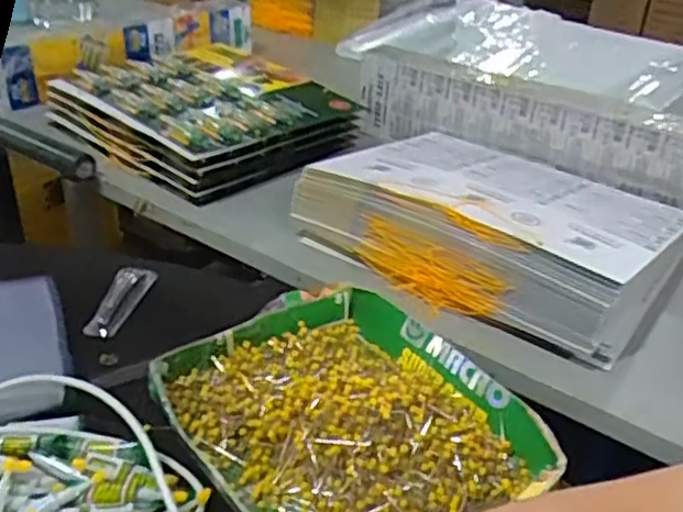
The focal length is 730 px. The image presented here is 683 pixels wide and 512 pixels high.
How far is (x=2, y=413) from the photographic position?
525 mm

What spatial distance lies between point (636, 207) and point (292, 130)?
1.333ft

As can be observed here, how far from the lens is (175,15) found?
3.628 feet

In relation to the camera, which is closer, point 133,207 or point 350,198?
point 350,198

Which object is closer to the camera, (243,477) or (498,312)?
(243,477)

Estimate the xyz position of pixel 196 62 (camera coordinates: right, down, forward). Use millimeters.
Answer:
(-199, -267, 1003)

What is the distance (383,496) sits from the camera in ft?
1.584

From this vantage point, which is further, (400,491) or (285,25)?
(285,25)

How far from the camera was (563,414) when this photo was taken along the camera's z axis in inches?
24.13

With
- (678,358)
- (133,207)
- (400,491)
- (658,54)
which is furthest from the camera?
(658,54)

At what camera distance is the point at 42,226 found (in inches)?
47.97

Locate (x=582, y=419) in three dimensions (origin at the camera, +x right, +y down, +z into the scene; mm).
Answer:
(198, 134, 600)

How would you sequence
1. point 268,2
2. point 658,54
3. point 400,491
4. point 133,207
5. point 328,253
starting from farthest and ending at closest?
1. point 658,54
2. point 268,2
3. point 133,207
4. point 328,253
5. point 400,491

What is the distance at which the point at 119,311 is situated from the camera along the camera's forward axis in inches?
25.78

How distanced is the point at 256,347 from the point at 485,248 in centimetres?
22.2

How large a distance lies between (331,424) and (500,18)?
1167mm

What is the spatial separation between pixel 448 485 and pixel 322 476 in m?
0.086

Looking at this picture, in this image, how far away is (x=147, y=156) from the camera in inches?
32.65

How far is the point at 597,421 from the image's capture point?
1.943 ft

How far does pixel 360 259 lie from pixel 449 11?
895 millimetres

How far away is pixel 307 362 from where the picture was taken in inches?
22.93

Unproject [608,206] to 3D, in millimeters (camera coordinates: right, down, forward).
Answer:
(294, -55, 802)
